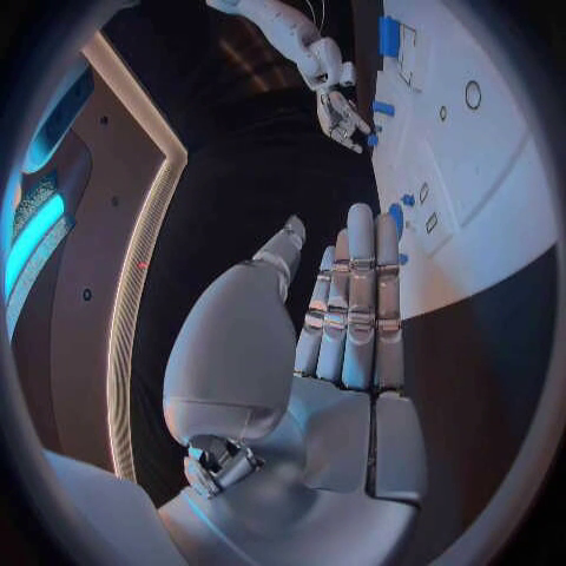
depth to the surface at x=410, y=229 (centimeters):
20.1
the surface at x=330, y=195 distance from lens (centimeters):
66.4
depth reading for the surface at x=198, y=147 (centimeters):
137.7
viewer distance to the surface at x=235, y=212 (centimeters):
87.7
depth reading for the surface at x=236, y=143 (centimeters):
105.3
